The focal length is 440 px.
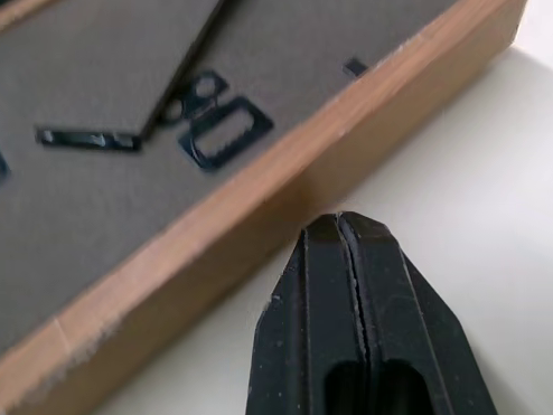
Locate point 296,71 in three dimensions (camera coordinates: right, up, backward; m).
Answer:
(0.005, 0.035, -0.112)

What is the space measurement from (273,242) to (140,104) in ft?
0.171

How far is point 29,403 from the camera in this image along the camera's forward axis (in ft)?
0.268

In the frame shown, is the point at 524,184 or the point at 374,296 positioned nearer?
the point at 374,296

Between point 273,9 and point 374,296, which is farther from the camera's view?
point 273,9

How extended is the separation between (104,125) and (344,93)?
2.48 inches

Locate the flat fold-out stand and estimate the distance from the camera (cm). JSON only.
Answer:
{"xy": [157, 30], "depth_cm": 13.0}

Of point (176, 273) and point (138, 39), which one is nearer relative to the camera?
point (176, 273)

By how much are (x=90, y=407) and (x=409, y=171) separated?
90 millimetres

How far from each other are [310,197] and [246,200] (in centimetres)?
1.7

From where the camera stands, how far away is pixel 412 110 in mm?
104

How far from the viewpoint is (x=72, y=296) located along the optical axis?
9.2 centimetres

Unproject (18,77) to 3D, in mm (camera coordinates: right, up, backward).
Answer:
(-84, 42, -145)

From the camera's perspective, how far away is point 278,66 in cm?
11.5

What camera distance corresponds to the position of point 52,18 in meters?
0.163

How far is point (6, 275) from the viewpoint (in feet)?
0.328

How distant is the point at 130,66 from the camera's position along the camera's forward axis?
0.125m

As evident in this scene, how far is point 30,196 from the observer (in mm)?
112
